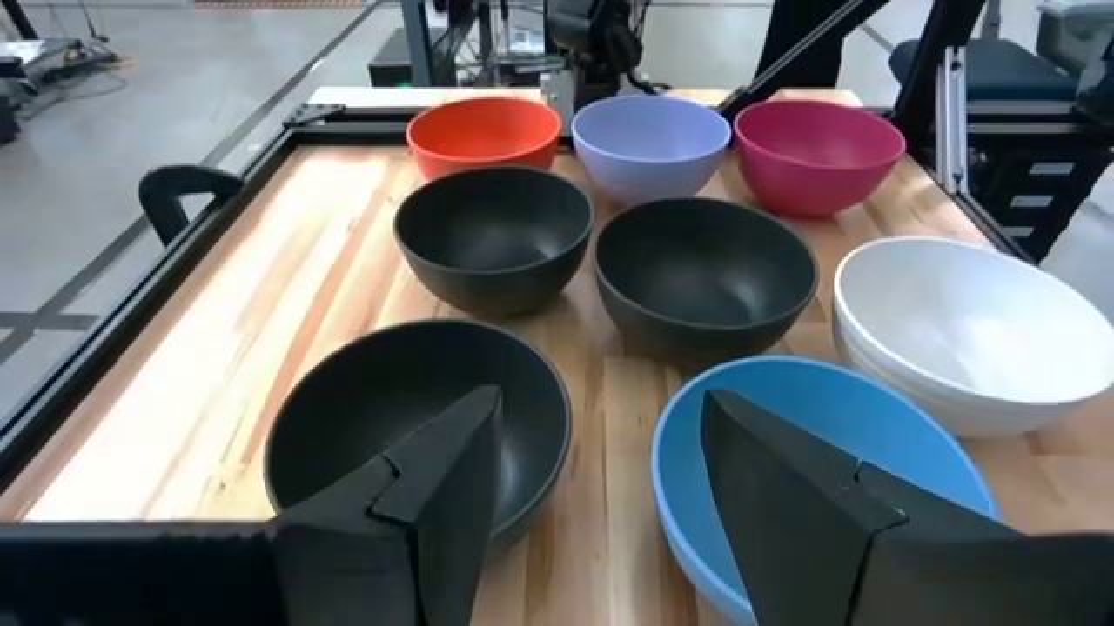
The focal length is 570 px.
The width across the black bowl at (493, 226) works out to 5.6 inches.
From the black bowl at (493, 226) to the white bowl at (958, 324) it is 14.3 inches.
